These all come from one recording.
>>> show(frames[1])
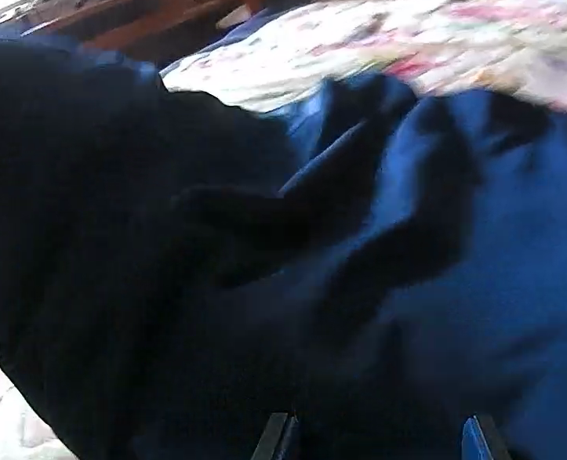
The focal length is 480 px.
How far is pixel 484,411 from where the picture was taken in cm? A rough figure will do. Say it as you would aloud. Twelve centimetres
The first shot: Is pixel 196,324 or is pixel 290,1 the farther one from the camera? Pixel 290,1
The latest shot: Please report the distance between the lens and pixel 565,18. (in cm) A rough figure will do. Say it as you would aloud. Sixty-five centimetres
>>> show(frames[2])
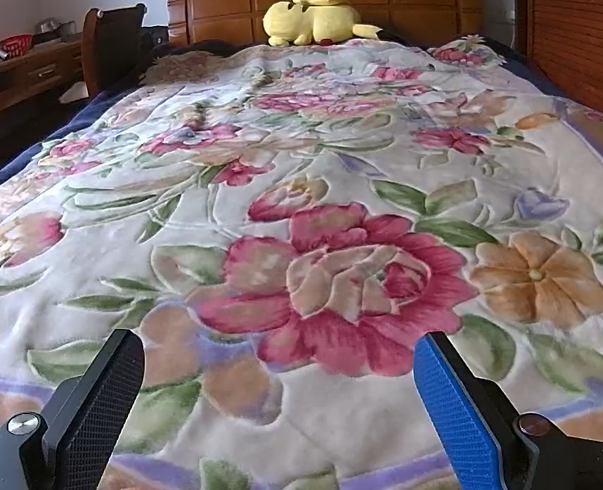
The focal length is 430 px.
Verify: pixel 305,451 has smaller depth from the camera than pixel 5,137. Yes
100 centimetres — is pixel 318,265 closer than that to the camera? Yes
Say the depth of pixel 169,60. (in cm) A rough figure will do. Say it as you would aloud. One hundred fifty-six centimetres
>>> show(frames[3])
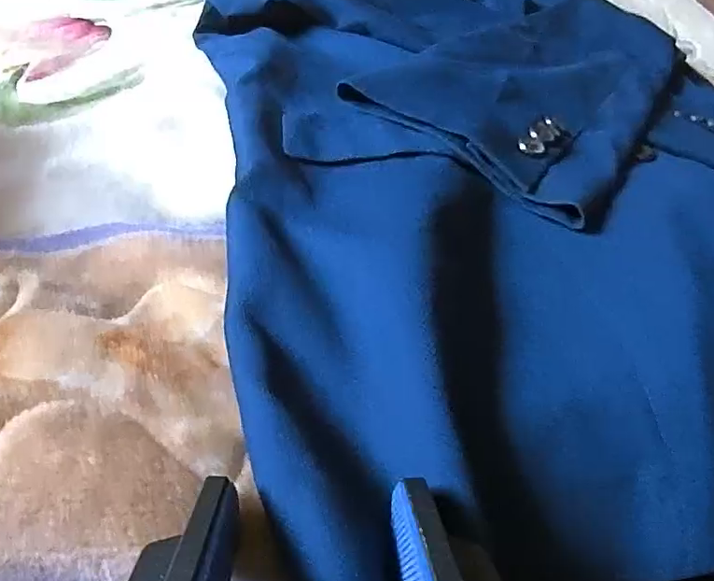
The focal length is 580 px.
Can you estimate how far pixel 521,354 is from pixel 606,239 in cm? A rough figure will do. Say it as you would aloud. Nine centimetres
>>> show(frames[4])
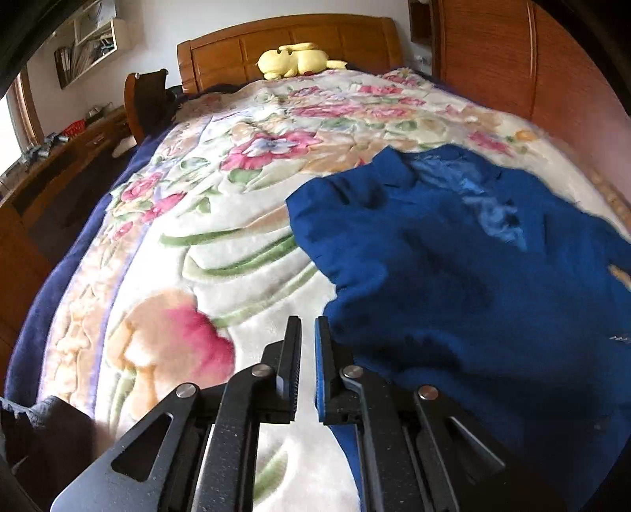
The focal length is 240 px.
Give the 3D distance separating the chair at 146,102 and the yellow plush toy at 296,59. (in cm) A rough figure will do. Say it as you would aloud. Seventy-five centimetres
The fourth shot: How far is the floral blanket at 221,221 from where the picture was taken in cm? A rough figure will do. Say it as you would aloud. Twenty-nine centimetres
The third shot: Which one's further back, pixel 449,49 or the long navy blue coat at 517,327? Pixel 449,49
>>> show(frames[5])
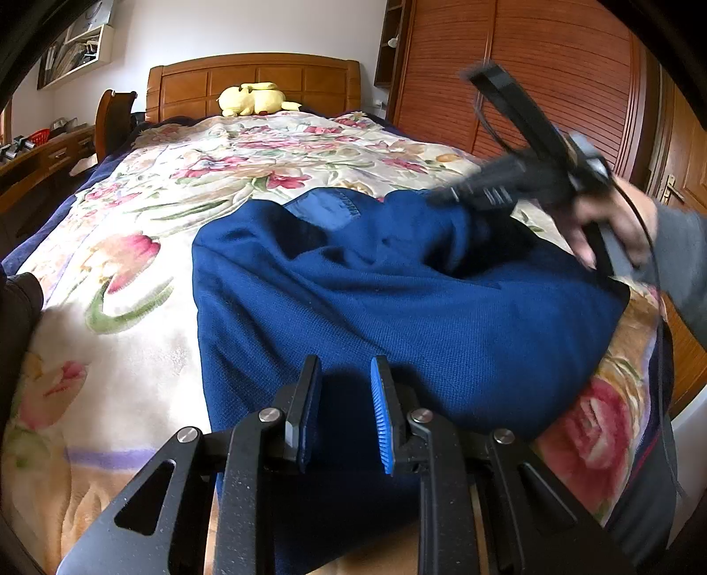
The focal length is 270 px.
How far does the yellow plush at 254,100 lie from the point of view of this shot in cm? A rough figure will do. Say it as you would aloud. One hundred eleven centimetres
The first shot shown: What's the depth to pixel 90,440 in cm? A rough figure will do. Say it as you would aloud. Thirteen centimetres
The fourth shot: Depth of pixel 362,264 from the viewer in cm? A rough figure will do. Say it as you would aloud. Seventeen centimetres
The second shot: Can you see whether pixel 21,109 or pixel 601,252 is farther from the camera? Pixel 21,109
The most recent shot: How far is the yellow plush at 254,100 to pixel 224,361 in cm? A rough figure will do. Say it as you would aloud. One hundred fifty-two centimetres
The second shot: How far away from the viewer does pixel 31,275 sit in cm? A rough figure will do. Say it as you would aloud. Forty-four centimetres
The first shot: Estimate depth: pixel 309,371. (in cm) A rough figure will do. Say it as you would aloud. Thirteen centimetres
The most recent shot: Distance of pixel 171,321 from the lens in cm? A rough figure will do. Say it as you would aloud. Nineteen centimetres
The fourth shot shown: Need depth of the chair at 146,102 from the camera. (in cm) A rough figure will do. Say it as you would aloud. Sixty-six centimetres
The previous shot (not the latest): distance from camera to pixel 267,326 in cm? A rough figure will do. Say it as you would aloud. Nineteen centimetres
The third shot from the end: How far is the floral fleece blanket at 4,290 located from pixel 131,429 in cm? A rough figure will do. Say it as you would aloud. Eight centimetres
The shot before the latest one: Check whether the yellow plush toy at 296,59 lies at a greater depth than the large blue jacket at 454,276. Yes
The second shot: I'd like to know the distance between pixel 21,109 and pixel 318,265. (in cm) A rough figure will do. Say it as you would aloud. One hundred sixty-four centimetres
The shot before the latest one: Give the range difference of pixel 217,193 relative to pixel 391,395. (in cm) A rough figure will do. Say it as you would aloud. Twenty-eight centimetres
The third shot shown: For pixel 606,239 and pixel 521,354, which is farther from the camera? Pixel 606,239
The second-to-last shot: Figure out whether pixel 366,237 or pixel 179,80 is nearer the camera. Pixel 366,237
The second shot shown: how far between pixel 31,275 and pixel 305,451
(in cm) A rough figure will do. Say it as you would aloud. Thirty-eight centimetres
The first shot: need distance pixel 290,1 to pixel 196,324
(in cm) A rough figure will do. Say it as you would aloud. One hundred forty-two centimetres
